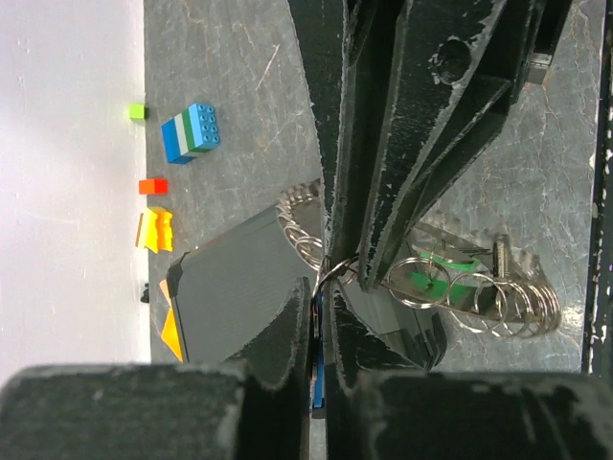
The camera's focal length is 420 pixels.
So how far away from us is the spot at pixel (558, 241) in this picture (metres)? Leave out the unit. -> 0.363
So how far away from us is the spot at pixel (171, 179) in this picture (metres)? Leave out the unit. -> 0.730
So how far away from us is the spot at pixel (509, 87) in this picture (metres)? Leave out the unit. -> 0.117
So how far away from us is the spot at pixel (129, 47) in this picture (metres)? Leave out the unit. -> 0.769
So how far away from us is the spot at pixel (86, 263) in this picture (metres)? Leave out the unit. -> 0.740
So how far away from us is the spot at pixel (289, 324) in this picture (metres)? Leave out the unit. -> 0.098
